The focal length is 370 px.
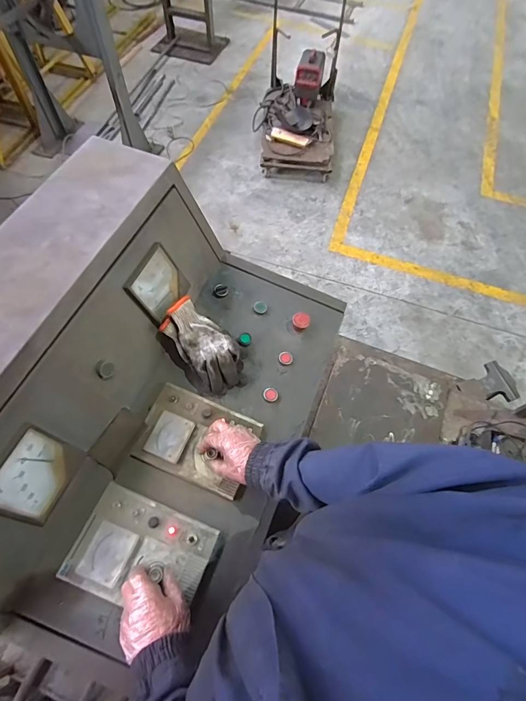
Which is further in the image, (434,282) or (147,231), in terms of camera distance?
(434,282)

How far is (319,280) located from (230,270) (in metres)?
1.987

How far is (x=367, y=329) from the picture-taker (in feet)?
8.388

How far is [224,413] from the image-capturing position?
724 millimetres

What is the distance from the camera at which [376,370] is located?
5.585 feet

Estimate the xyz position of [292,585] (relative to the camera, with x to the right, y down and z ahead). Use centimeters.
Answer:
(2.7, 21.2, 33.7)

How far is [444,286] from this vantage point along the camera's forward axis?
2.590 m

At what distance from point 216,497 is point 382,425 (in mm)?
1097

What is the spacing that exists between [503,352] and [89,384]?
2458 mm

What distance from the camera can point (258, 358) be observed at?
81.1 centimetres

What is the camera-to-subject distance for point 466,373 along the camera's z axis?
2285 millimetres

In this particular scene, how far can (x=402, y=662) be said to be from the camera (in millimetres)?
201

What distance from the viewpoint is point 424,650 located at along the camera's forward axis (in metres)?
0.198

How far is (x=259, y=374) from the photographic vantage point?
0.799 m

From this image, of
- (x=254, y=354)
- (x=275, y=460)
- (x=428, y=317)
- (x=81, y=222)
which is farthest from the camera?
(x=428, y=317)

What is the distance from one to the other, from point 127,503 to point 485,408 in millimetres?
1479

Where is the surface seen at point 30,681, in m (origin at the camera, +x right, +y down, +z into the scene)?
(-0.678, 0.965, 1.087)

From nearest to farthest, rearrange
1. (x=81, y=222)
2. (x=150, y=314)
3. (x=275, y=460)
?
(x=275, y=460) → (x=81, y=222) → (x=150, y=314)

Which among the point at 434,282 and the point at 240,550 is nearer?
the point at 240,550

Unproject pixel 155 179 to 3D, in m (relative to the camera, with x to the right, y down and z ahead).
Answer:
(-0.202, -0.321, 0.701)

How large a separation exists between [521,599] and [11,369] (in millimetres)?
562

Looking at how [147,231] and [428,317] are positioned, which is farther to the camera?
[428,317]

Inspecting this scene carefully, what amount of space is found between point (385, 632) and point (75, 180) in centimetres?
78.7
